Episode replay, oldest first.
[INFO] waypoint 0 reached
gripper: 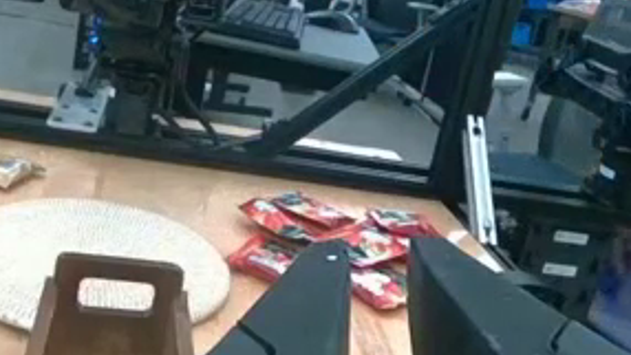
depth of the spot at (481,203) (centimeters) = 76.4
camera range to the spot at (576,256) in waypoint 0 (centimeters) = 88.0
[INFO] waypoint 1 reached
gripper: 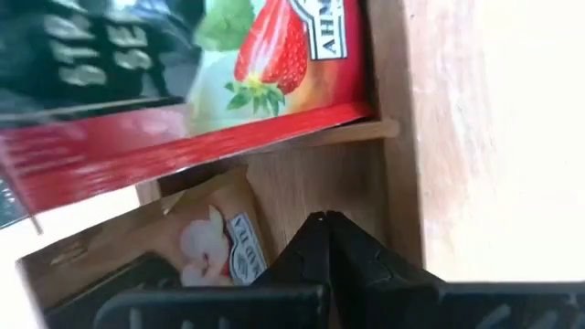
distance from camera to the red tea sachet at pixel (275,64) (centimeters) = 7.8
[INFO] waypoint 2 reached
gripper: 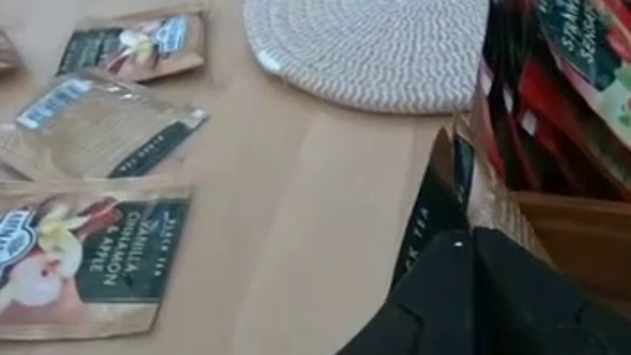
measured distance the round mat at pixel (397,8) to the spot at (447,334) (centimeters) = 25.7
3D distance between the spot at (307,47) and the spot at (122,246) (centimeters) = 12.6
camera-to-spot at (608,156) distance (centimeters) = 13.9
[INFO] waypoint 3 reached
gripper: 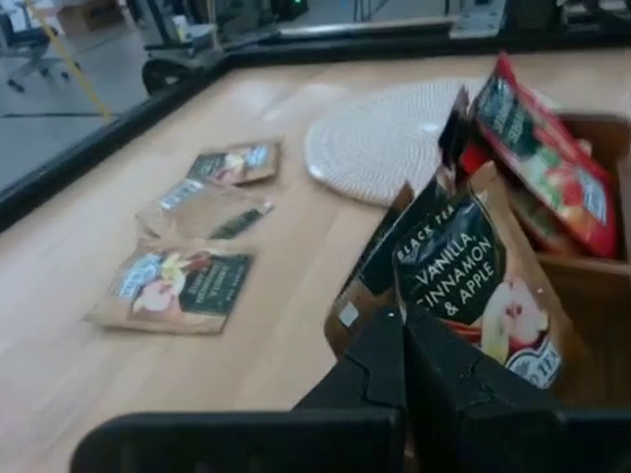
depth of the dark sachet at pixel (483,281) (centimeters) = 11.4
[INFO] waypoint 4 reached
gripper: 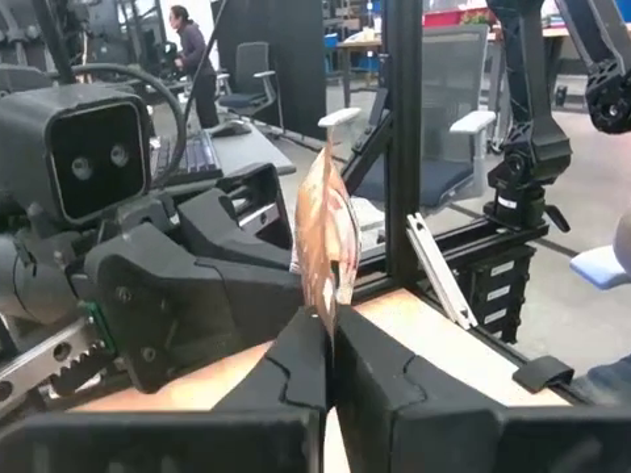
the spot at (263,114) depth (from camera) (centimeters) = 458.9
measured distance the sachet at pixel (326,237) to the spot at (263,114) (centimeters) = 471.4
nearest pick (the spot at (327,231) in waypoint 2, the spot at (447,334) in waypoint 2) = spot at (447,334) in waypoint 2
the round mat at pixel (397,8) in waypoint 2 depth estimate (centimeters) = 29.7
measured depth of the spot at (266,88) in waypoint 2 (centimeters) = 27.6
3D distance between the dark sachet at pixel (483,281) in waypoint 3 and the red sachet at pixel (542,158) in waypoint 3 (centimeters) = 6.3
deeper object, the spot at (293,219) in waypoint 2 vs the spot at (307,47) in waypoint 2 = spot at (307,47) in waypoint 2
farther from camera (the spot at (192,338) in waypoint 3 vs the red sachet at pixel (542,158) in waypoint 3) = spot at (192,338) in waypoint 3
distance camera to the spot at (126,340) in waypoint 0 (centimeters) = 41.7
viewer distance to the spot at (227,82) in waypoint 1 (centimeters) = 7.0
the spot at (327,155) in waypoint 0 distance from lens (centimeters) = 83.7
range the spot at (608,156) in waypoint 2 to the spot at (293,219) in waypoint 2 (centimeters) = 11.7
